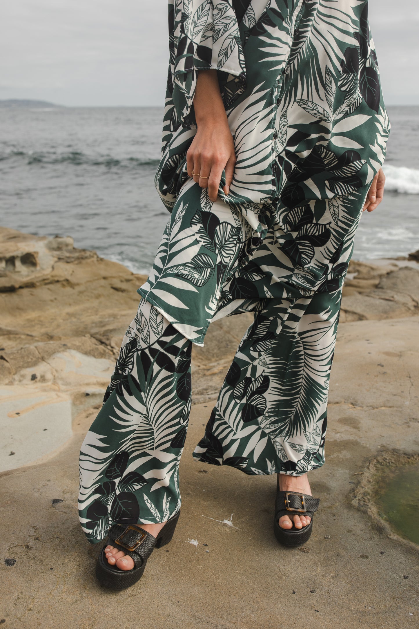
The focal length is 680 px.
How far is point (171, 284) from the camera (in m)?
1.30
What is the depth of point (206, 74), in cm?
129.2
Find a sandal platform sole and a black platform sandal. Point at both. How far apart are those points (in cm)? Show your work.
Sandal platform sole: at (133, 574), depth ≈ 139.0 cm
Black platform sandal: at (132, 548), depth ≈ 140.7 cm
Offset across the image ≈ 4.7 cm
Depth offset = 140.7 − 139.0 = 1.7 cm
Straight-line distance = √(offset across the image² + depth offset²) = √(4.7² + 1.7²) = 5.0 cm
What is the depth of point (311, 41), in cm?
136.5
